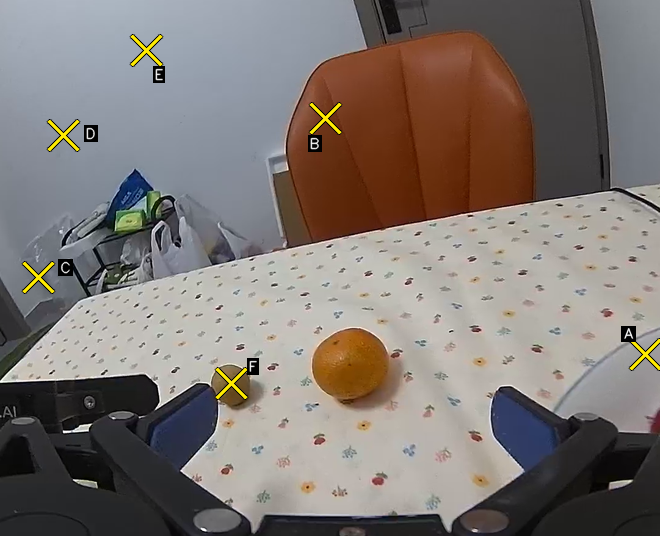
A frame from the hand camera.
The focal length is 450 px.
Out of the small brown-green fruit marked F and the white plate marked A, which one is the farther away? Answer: The small brown-green fruit
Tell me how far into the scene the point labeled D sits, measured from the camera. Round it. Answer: 2.0 meters
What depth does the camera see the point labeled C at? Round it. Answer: 2.4 meters
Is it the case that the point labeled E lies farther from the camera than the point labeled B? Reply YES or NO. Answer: YES
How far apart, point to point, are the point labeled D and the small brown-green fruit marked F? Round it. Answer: 2.2 meters
